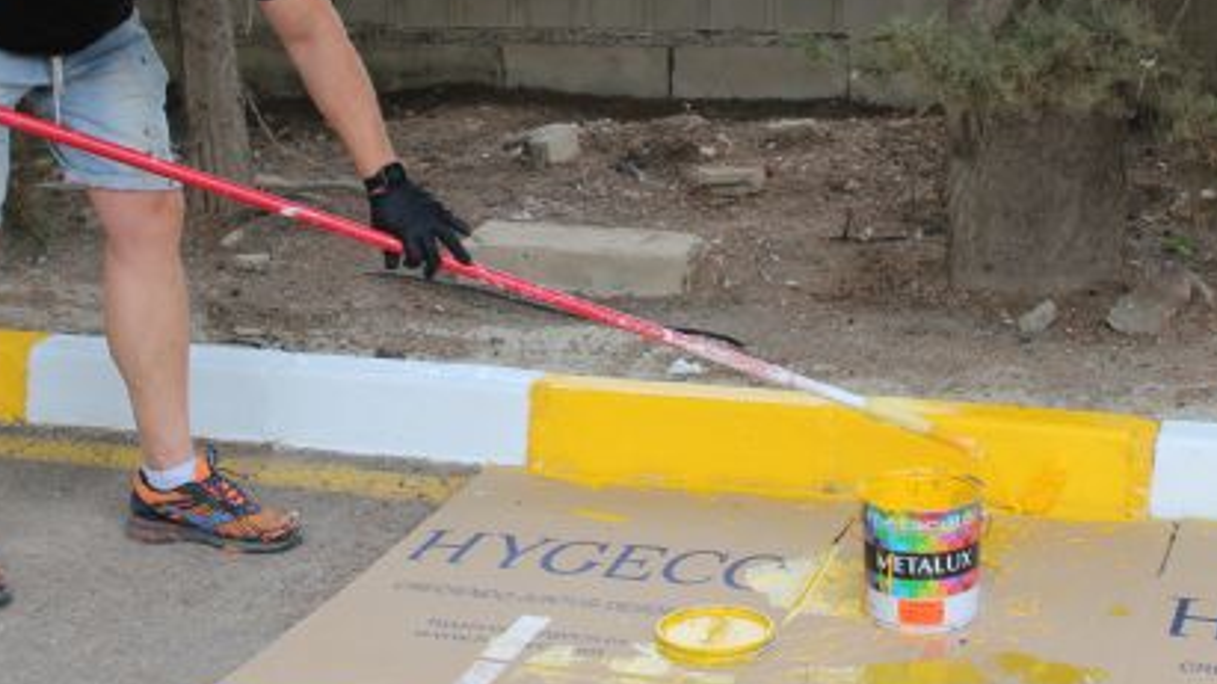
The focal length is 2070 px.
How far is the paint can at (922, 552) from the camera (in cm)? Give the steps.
Opposite edges: (922, 470), (922, 633)
Actual span: about 29.5 cm
Apparent span = 633 - 470 = 163 px
Distance from the camera = focal length * actual span / apparent span = 2070 * 29.5 / 163 = 374.6 cm
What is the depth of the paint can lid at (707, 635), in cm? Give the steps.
Opposite edges: (654, 635), (774, 635)
Actual span: about 22.0 cm
Apparent span = 774 - 654 = 120 px
Distance from the camera = focal length * actual span / apparent span = 2070 * 22.0 / 120 = 379.5 cm
